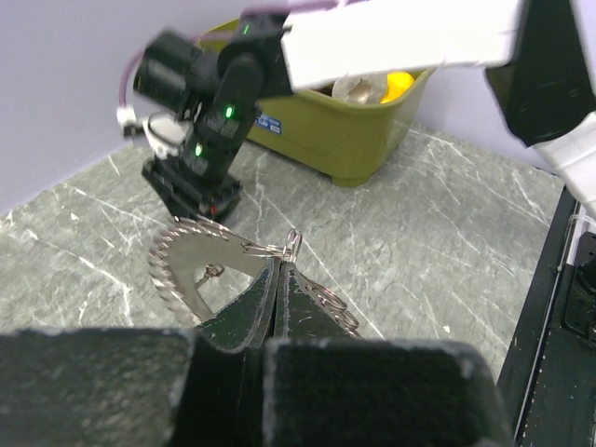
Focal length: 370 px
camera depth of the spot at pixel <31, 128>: 21.4 inches
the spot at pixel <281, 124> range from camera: 23.4 inches
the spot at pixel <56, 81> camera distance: 21.3 inches
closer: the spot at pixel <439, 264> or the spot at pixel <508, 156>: the spot at pixel <439, 264>
